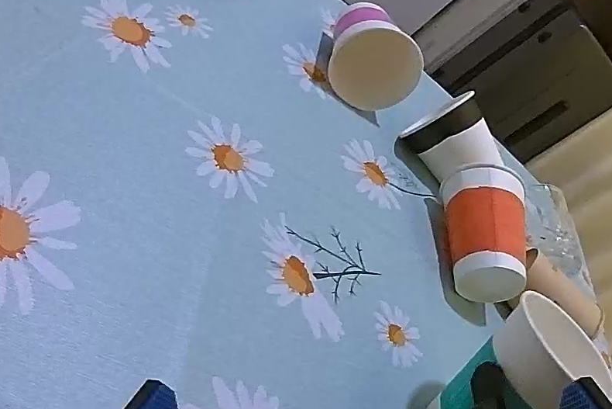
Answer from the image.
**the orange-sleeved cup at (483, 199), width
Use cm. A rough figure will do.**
Around 6 cm

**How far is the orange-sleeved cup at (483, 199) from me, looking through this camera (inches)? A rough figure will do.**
Around 14 in

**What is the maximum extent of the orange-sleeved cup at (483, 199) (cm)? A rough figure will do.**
Around 11 cm

